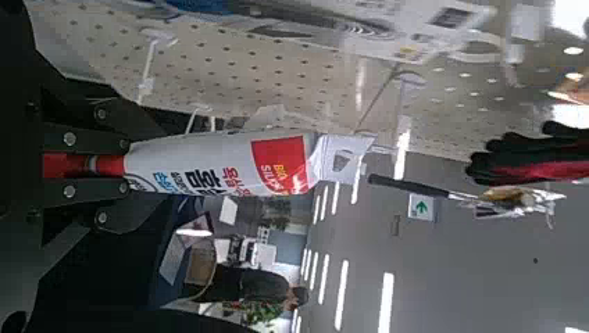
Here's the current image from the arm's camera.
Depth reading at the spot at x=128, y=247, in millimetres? 1412 mm.
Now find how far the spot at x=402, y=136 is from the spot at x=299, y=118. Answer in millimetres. Close to 172 mm.
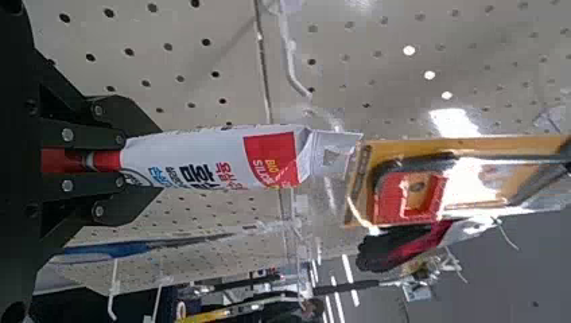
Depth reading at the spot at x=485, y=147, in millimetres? 263 mm.
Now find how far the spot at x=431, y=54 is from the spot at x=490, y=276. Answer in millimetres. Close to 2112 mm.
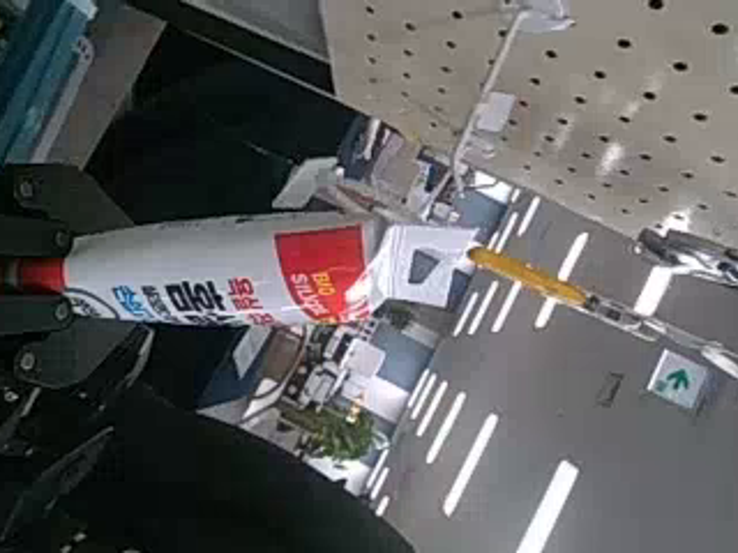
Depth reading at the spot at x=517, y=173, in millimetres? 453 mm.
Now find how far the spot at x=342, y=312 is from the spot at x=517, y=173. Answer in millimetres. Close to 392 mm.
